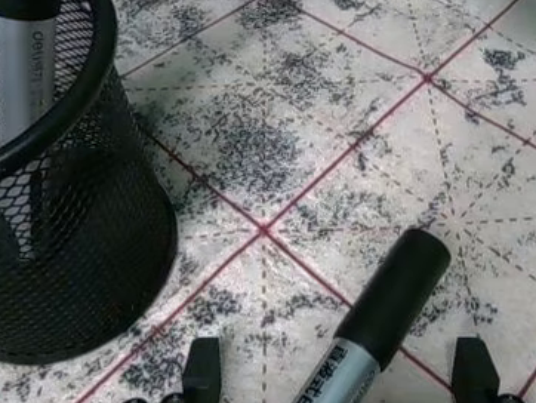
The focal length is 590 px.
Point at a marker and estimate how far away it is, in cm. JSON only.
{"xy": [370, 334], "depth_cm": 17.6}
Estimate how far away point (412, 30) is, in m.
0.276
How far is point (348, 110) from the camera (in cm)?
24.7
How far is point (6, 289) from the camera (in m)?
0.148
